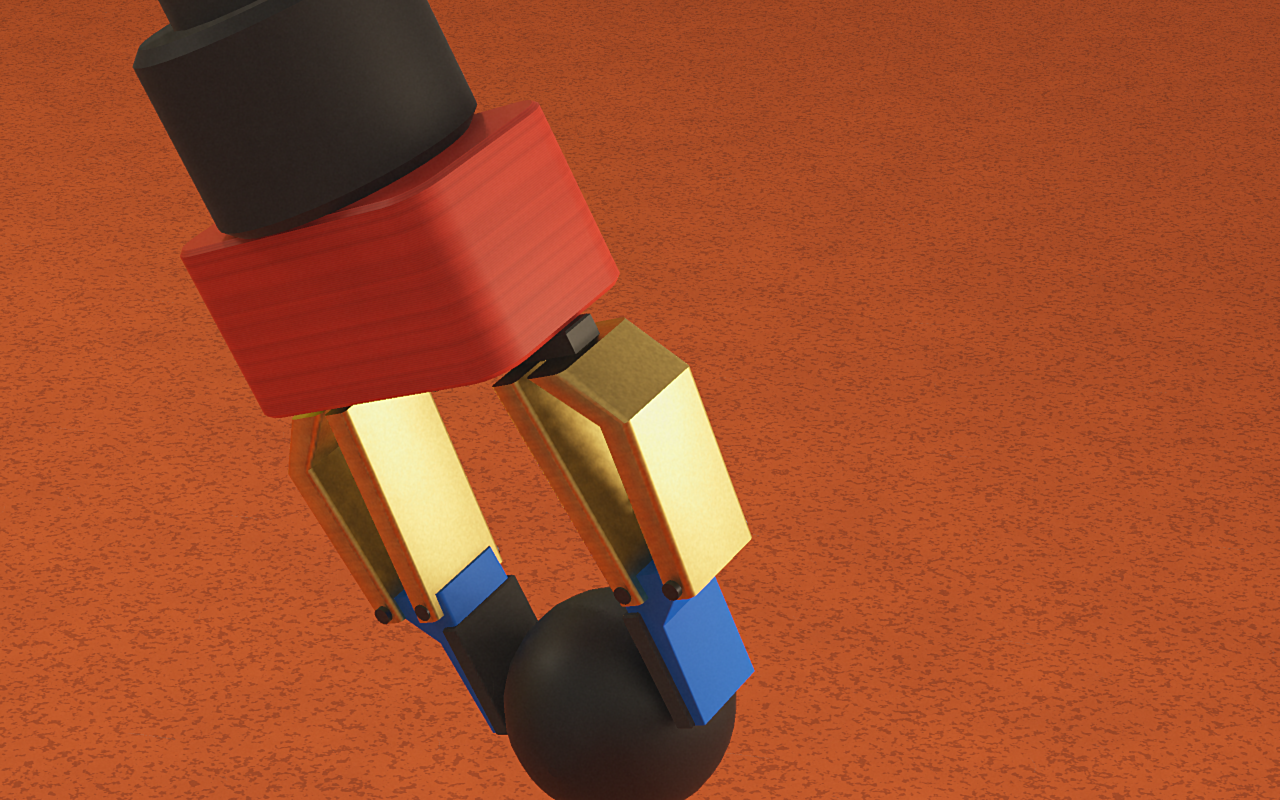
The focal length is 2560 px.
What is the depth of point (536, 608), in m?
1.354
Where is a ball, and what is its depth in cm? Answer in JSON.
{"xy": [601, 712], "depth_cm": 59.6}
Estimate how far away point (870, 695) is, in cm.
126.3
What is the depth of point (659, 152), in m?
2.338
